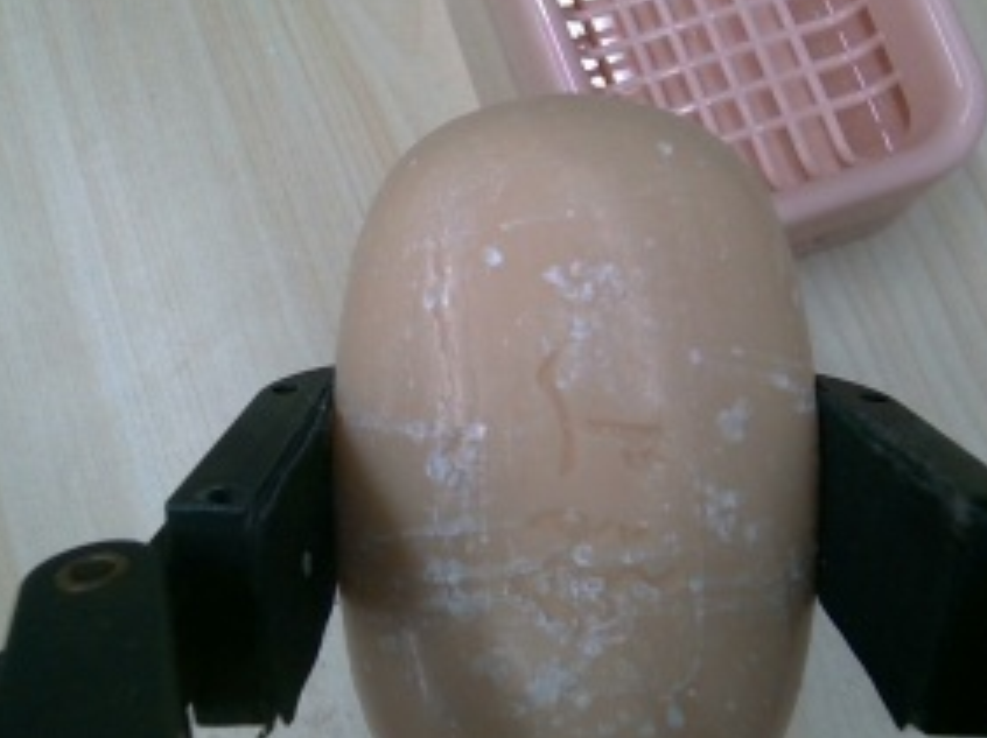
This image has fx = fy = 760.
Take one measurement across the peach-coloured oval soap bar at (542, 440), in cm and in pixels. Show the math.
True span: about 5.1 cm
Endpoints: (337, 440), (813, 440)
Span in pixels = 813 - 337 = 476 px
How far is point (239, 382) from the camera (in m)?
0.18
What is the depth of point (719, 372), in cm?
7.5
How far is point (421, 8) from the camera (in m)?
0.20
